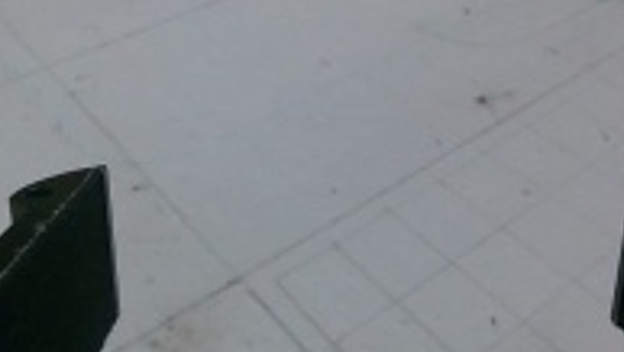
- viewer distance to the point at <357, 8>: 0.278 m
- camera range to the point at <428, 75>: 0.241 m
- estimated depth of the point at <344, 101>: 0.232 m
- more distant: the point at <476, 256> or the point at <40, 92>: the point at <40, 92>
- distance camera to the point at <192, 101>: 0.233 m
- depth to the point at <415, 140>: 0.216 m
